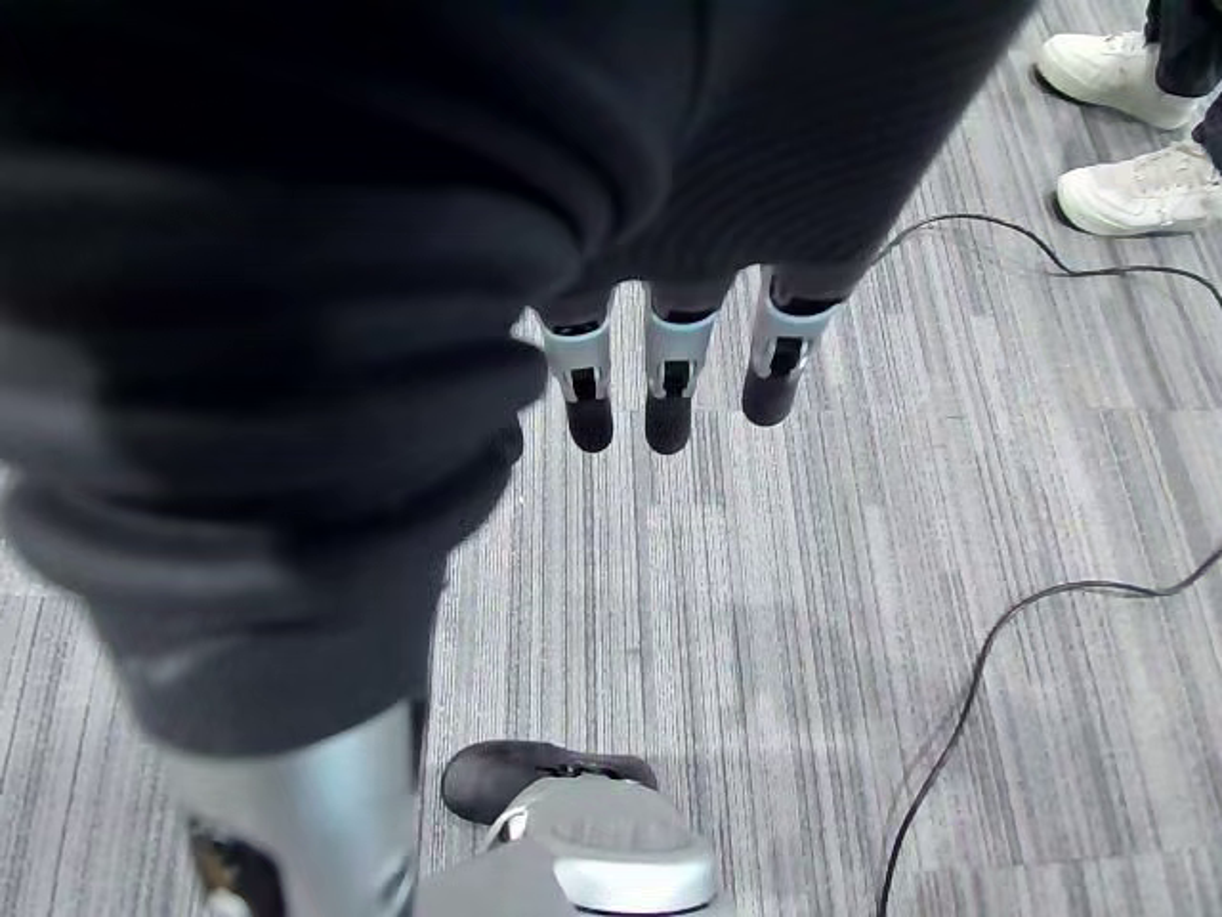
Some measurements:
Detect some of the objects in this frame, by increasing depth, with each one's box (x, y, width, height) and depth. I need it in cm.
white sneaker: [1058, 141, 164, 96]; 85.7 cm
white sneaker: [1037, 32, 160, 98]; 94.6 cm

